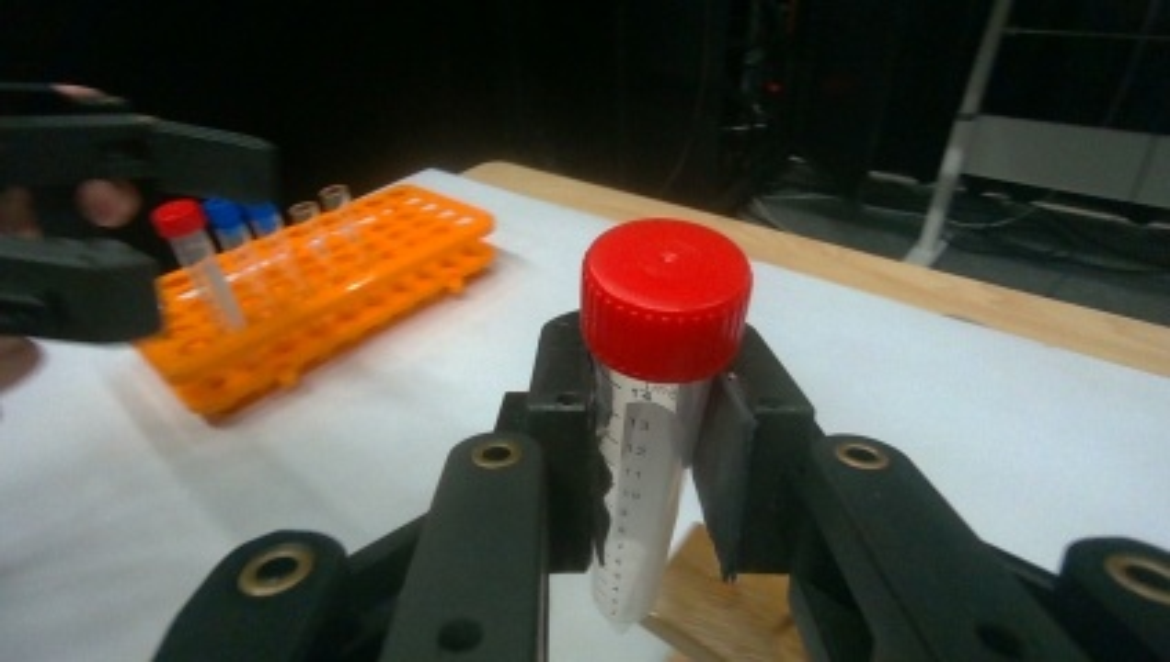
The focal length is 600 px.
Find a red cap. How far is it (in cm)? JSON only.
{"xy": [669, 271], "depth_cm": 6.1}
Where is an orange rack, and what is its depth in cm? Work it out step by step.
Position in the image: (326, 279)
Opposite edges: (153, 364), (485, 214)
Size in the image = √((485 − 153)² + (364 − 214)²) = 364 px
Physical size ≈ 23.7 cm
Distance = focal length × physical size / size in the image = 600 × 23.7 / 364 = 39.1 cm
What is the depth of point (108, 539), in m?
0.29
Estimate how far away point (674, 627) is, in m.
0.16
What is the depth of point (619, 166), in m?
1.69
